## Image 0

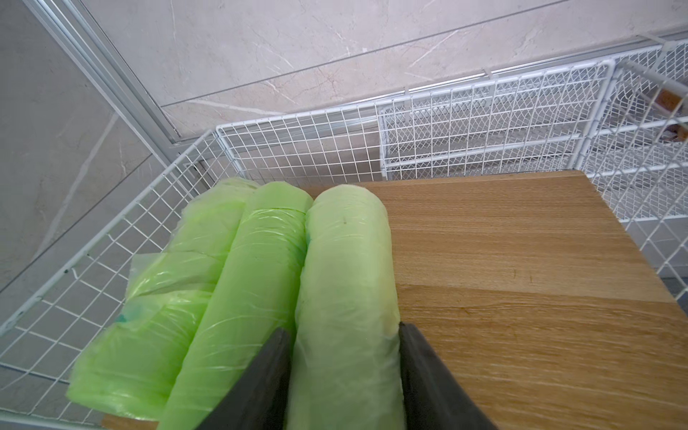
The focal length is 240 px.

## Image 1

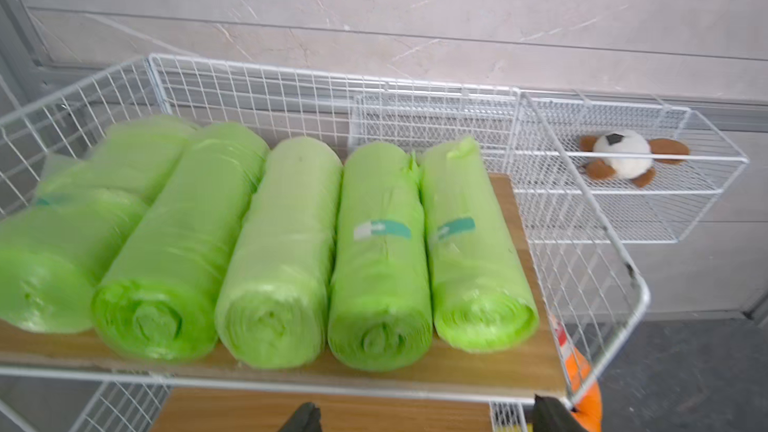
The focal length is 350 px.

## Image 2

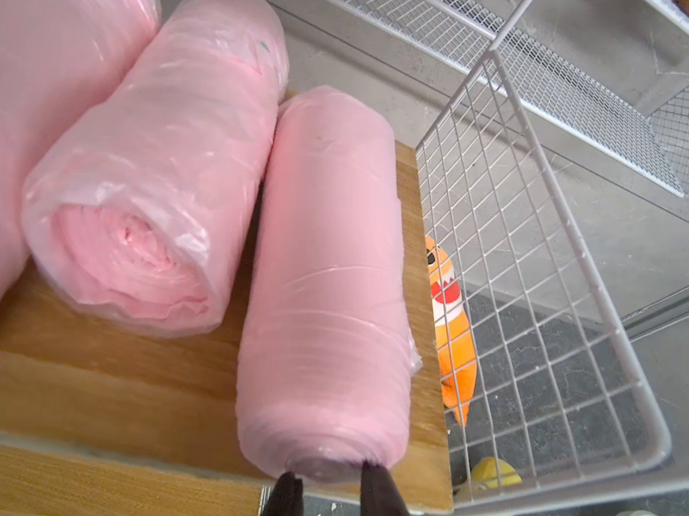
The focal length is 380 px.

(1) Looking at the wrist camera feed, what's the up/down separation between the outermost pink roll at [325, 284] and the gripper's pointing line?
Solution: up by 4.3 cm
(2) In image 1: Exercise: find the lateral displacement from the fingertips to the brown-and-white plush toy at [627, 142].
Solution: right by 22.5 cm
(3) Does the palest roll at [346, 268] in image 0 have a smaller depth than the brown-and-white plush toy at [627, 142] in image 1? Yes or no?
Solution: yes
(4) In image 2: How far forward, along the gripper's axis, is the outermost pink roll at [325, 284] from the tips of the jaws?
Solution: 2.5 cm
